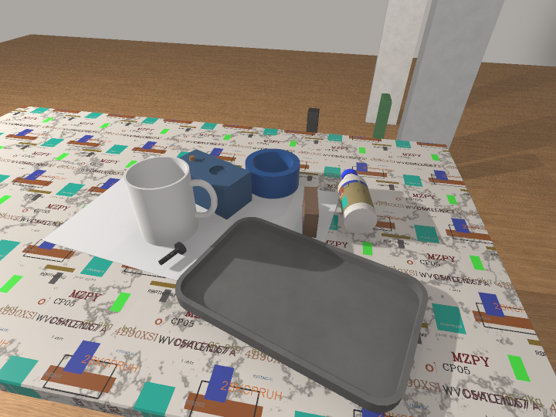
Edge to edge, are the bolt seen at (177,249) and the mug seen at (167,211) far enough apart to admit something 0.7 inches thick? No
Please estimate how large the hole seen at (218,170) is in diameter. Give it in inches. 1.2
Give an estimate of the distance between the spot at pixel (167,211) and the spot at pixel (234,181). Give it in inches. 4.7
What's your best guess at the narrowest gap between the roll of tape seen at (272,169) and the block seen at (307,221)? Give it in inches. 1.8
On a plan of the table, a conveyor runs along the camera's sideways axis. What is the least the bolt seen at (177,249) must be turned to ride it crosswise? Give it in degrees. 35
